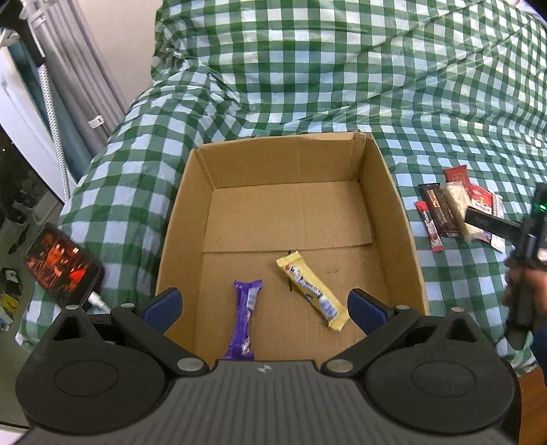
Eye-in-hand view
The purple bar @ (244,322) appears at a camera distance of 0.293 m.
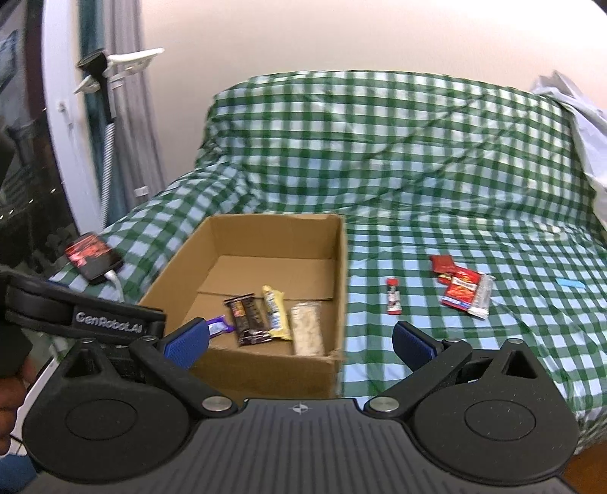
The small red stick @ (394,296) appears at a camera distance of 0.520 m.
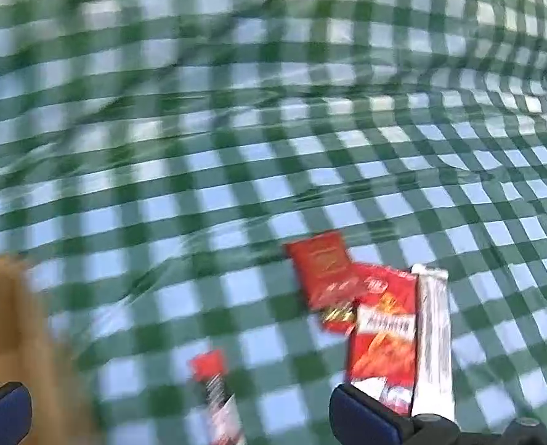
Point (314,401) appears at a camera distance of 0.336 m.
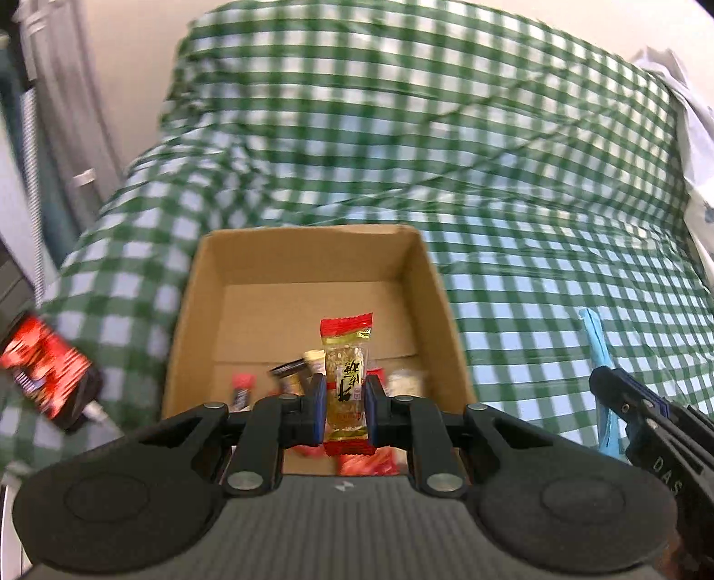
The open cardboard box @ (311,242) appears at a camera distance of 0.436 m.
